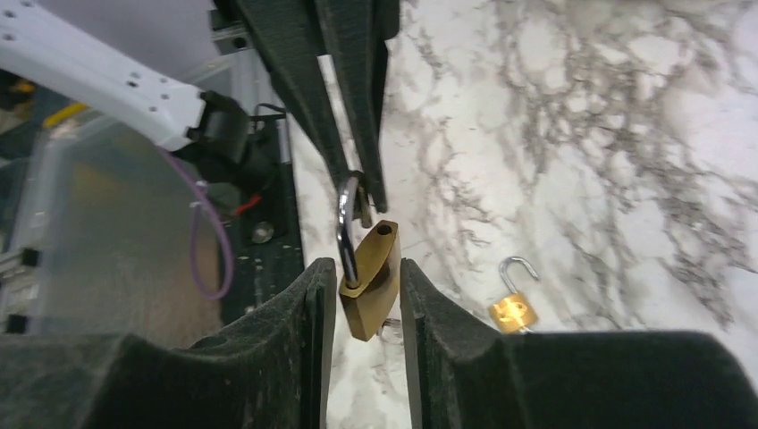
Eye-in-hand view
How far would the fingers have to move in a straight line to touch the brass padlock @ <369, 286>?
Around 1.4 cm

